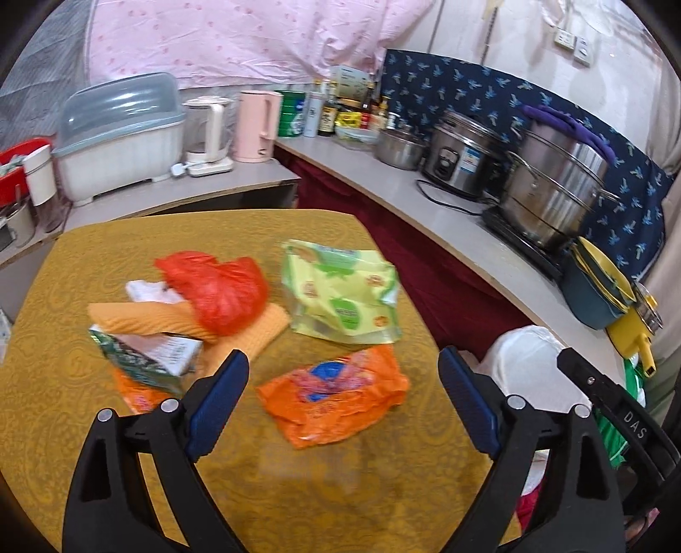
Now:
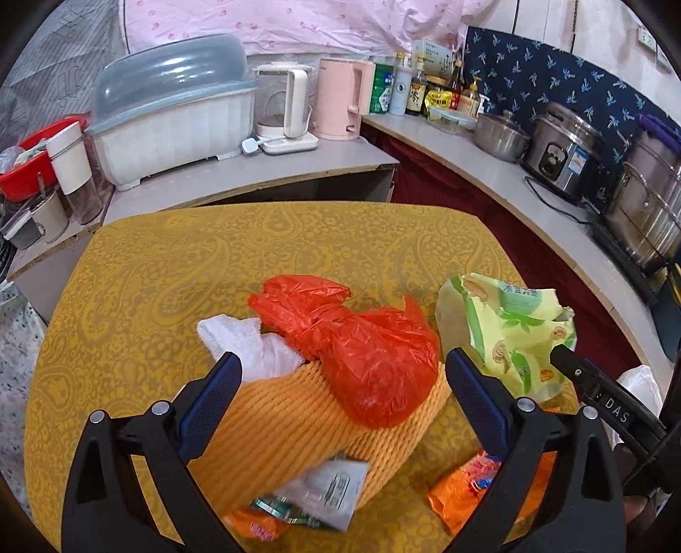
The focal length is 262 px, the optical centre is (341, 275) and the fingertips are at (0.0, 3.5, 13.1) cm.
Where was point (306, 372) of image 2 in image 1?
[182, 304]
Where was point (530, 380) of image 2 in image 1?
[359, 322]
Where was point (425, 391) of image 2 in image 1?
[246, 308]
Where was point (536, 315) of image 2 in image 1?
[353, 268]
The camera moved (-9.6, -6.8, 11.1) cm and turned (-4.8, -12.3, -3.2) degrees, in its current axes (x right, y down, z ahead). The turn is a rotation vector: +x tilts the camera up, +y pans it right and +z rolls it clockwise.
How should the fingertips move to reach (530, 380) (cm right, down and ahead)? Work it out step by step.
Match in image 1: (359, 322)
Lens distortion: too large to triangulate
Depth ~ 18.9 cm
Right of the camera ~ 18.2 cm
Down from the camera ~ 10.0 cm
Offset = (right, down, depth) - fingertips = (18.2, 10.0, 18.9) - (0.0, 3.5, 13.1) = (18.2, 6.5, 5.8) cm
Between the fingers? no
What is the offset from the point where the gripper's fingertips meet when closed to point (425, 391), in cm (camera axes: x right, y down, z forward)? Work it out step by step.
Match in image 1: (246, 308)
Lens distortion: too large to triangulate
Depth ~ 15.1 cm
Right of the camera ~ 5.4 cm
Down from the camera ~ 7.4 cm
Offset = (right, down, depth) - fingertips = (5.4, 7.4, 15.1) - (0.0, 3.5, 13.1) = (5.4, 3.9, 2.0) cm
Between the fingers? no
